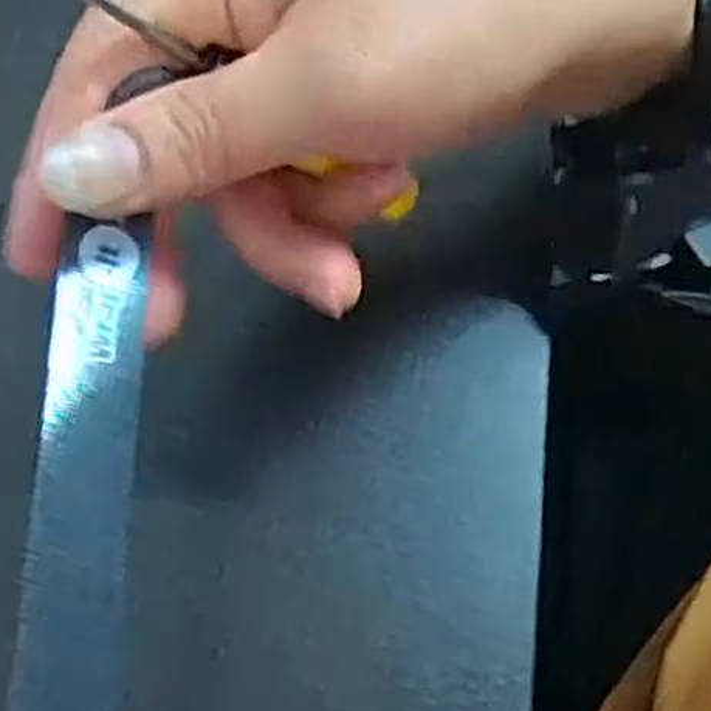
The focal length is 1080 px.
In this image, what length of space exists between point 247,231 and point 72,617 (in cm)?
9.4

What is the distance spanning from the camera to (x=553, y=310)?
763 millimetres

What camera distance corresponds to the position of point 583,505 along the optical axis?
0.820 metres

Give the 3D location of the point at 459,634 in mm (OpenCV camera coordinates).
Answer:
(31, 82, 322)

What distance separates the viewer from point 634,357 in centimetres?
77.0

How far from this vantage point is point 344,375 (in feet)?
1.054

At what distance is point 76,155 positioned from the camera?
21.4 centimetres

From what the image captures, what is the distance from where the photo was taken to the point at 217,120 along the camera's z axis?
0.711ft

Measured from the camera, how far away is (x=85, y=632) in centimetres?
21.1

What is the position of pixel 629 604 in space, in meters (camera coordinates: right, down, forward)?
(0.209, 0.189, 0.830)

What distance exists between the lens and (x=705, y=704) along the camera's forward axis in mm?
328

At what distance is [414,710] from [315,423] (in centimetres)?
8.7

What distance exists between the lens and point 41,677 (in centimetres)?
20.6

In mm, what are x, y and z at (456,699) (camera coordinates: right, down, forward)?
(29, 100, 318)
